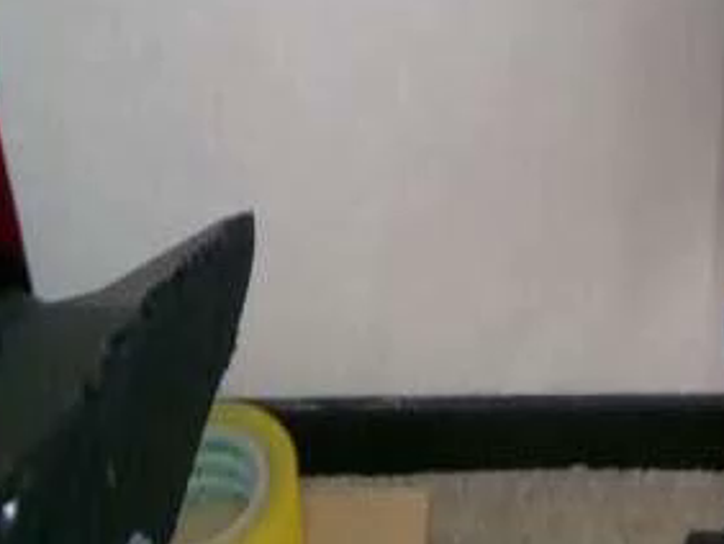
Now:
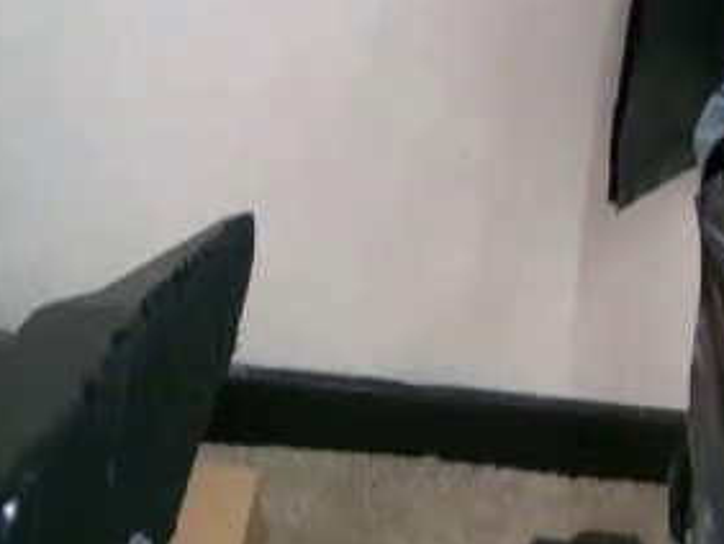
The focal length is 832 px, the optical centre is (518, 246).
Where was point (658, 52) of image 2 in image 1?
out of view
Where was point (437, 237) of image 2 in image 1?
[577, 250]
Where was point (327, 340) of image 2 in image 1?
[476, 363]
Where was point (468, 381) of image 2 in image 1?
[612, 387]
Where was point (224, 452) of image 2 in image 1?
[384, 482]
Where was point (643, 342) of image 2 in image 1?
out of view
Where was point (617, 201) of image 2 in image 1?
out of view
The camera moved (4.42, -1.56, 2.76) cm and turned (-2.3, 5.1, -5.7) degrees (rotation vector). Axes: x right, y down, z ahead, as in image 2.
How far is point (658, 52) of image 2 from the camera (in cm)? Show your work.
Match in image 1: out of view, so can't triangulate
Depth by eye ≈ 44.7 cm
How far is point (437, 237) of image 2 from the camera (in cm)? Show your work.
Match in image 1: (577, 250)
Lens distortion: small
With the camera's turn undone = (577, 250) rotated by (2.3, -5.1, 5.7) degrees = (504, 219)
Shift in x = 504 − 437 = 67 px
Pixels from centre = 504 − 518 = -14 px
Depth = (focal length × move right − pixels from centre × move ahead) / shift = (832 × 4.42 − (-14) × 2.76) / 67 = (3677.44 − (-38.64)) / 67 = 3716.08 / 67 = 55.5 cm
